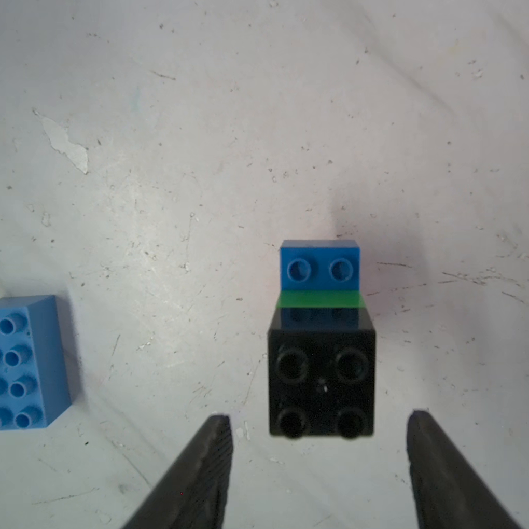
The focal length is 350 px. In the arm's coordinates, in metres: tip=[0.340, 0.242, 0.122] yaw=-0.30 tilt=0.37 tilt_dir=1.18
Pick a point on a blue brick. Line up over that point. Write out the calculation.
Blue brick: at (12, 326)
Going straight down, the gripper lands at: (317, 421)
Gap right in the picture ≈ -0.157 m
Gap up in the picture ≈ -0.004 m
Picture right, in the arm's axes = (cos(yaw), sin(yaw)) = (cos(-0.30), sin(-0.30)) = (0.955, -0.296)
Picture up, in the arm's axes = (-sin(yaw), cos(yaw)) = (0.296, 0.955)
Move = gap right × picture right + gap up × picture up = -0.157 × (0.955, -0.296) + (-0.004) × (0.296, 0.955) = (-0.151, 0.043) m
New position = tip + move = (0.340, 0.242) + (-0.151, 0.043) = (0.189, 0.285) m
Length of the move = √((-0.151)² + 0.043²) = 0.157 m
Lined up before the move (within 0.02 m)? 0.157 ≥ 0.02, so no
